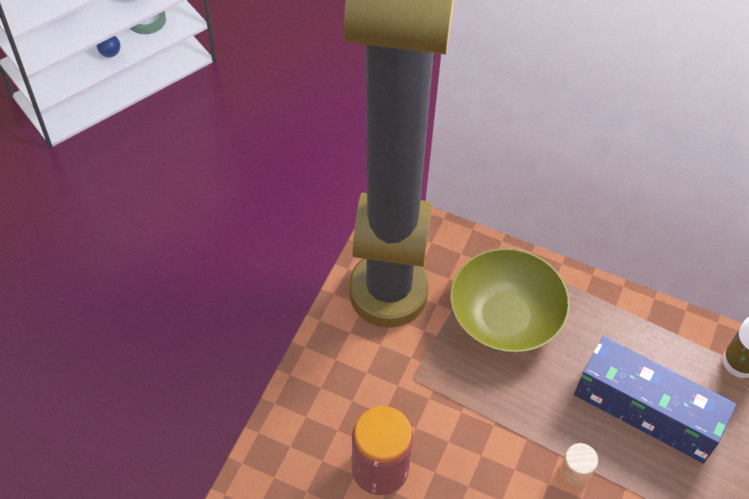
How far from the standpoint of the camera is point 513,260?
1674 millimetres

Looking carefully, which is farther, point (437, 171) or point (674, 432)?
point (437, 171)

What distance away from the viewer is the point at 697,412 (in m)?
1.501

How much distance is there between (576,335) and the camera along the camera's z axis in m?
1.647

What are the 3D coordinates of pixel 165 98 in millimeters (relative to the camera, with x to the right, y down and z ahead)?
(-557, -403, 2954)

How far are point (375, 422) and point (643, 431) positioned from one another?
0.405 m

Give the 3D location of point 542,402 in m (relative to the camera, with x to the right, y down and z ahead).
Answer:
(0.241, 0.220, 1.587)

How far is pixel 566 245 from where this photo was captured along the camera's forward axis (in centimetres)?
221.5

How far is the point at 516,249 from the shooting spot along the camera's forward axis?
166.6 cm

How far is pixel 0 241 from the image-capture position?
270.3 cm

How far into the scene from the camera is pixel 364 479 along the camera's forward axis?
1473 mm

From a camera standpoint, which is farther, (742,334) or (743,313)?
(743,313)

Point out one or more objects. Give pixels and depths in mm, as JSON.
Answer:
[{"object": "bowl", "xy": [509, 300], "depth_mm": 1672}, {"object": "box", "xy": [654, 399], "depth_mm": 1510}]

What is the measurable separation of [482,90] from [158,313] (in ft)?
3.436

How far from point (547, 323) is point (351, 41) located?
0.710m

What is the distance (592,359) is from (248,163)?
1496 millimetres

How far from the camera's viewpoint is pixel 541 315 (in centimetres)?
165.4

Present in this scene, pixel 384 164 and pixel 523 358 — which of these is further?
pixel 523 358
